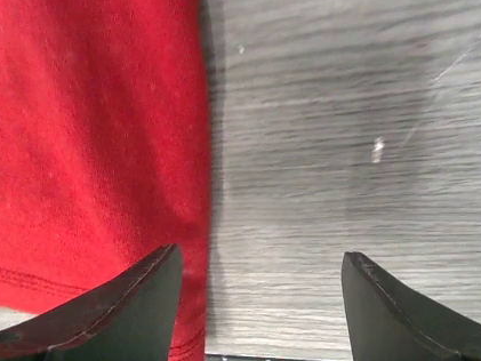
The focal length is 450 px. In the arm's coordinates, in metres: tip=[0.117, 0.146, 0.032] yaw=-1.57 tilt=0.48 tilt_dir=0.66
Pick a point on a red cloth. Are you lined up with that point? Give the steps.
Red cloth: pixel (56, 133)
Spot straight below the gripper: (278, 227)
Error right in the image ≈ -0.074 m
Error up in the image ≈ 0.036 m
Image right, in the arm's axes = (cos(yaw), sin(yaw)) = (cos(-1.57), sin(-1.57)) = (0.001, -1.000)
Image up, in the arm's axes = (-sin(yaw), cos(yaw)) = (1.000, 0.001)
Move = error right × image right + error up × image up = -0.074 × (0.001, -1.000) + 0.036 × (1.000, 0.001) = (0.036, 0.074) m
New position = tip + move = (0.117, 0.146) + (0.036, 0.074) = (0.153, 0.220) m
Distance to move = √(0.036² + 0.074²) = 0.082 m
Lined up (within 0.02 m)? 0.082 ≥ 0.02, so no
